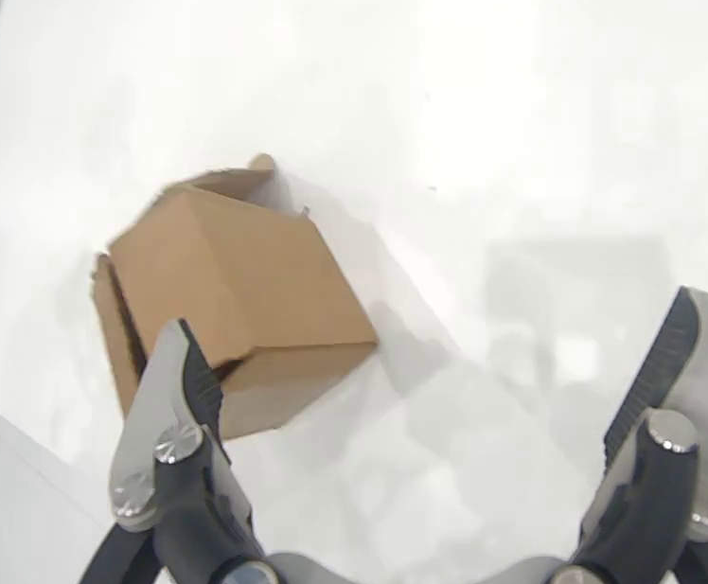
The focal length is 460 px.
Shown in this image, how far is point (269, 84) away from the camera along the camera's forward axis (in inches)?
10.91

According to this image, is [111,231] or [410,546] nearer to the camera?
[410,546]

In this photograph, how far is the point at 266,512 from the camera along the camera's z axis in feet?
0.809

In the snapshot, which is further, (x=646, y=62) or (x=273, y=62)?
(x=273, y=62)

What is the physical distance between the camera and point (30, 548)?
5.383ft

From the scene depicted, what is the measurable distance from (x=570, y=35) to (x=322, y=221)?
14.2 centimetres

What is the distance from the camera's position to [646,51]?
0.168 metres

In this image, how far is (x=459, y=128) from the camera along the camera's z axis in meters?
0.208

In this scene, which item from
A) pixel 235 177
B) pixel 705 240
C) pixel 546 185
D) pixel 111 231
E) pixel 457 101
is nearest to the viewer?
pixel 705 240

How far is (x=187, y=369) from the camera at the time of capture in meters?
0.109

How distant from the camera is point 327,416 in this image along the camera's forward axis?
0.232 m

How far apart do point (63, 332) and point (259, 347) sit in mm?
290

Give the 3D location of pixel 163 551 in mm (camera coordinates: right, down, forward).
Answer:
(-29, 41, 73)

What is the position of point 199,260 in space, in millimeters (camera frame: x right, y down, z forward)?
(-56, -11, 178)

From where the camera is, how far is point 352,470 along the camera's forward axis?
0.726ft

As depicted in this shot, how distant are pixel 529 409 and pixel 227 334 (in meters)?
0.121

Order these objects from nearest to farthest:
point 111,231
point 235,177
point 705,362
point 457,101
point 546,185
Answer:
point 705,362 → point 546,185 → point 457,101 → point 235,177 → point 111,231

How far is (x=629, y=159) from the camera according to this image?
0.550 ft

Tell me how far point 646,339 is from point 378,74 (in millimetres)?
178

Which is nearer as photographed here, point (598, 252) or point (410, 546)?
point (598, 252)

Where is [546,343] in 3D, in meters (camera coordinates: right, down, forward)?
(0.080, 0.021, 0.178)

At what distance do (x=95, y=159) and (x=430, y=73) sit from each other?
284mm

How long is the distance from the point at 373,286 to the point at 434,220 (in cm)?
4.4
